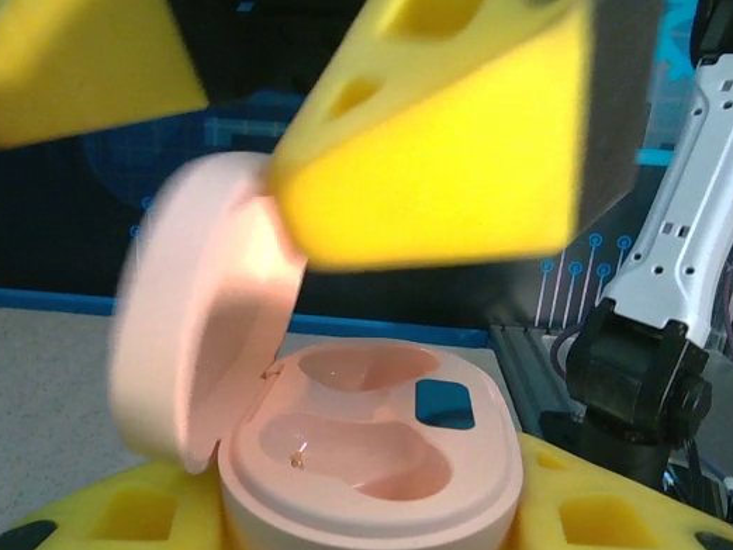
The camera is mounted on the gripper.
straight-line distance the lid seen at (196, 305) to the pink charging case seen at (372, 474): 3.2 centimeters
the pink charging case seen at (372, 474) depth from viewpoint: 7.0 centimeters
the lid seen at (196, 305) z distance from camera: 5.6 centimeters
